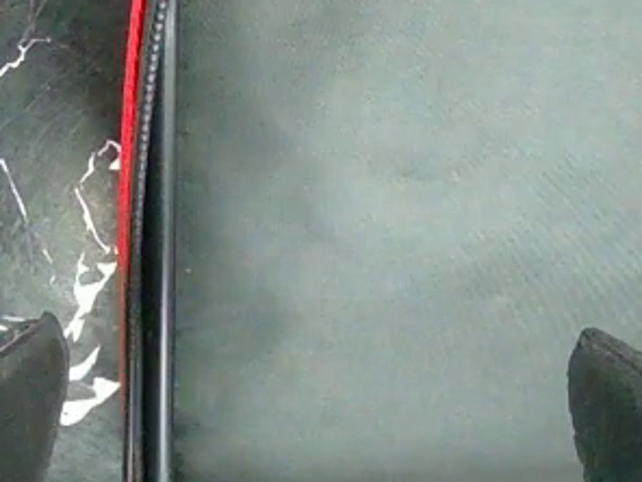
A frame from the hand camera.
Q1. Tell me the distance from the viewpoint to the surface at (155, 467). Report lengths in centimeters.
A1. I'd estimate 17.9 cm.

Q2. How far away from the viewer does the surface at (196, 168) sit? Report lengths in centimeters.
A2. The surface at (196, 168) sits about 23.6 cm away.

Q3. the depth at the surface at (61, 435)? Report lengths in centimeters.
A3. I'd say 26.1 cm.

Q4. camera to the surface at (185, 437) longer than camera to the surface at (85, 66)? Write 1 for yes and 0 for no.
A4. 1

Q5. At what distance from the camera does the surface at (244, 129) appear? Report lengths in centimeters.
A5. It's about 23.5 cm away.

